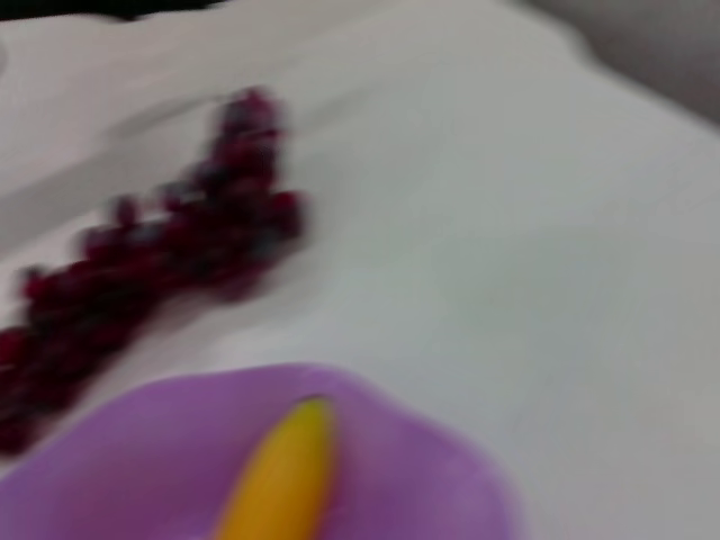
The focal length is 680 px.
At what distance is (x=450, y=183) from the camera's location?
0.466m

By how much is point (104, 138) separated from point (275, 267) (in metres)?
0.196

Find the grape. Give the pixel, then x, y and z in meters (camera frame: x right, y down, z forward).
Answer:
(170, 248), at (-0.109, -0.013, 0.378)

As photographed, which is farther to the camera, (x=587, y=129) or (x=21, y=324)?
(x=587, y=129)

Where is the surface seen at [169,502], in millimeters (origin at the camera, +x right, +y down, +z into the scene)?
(-86, 101, 300)

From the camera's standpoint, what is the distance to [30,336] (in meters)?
0.354

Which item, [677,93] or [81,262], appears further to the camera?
[677,93]

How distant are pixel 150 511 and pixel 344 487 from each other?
85 mm

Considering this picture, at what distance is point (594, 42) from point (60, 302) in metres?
0.472

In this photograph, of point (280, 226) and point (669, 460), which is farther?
point (280, 226)

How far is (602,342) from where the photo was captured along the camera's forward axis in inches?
14.54

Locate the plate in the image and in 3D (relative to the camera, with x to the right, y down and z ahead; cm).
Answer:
[124, 450], at (-10.3, 7.6, 29.1)

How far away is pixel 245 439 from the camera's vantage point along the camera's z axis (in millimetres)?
303

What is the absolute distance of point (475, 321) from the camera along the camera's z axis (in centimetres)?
38.1

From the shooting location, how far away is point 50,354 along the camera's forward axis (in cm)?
34.2

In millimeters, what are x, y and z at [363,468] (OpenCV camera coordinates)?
(-2, 85, 296)

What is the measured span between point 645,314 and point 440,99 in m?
0.243

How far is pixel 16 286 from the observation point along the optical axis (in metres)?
0.411

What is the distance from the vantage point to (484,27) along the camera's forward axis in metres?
0.613
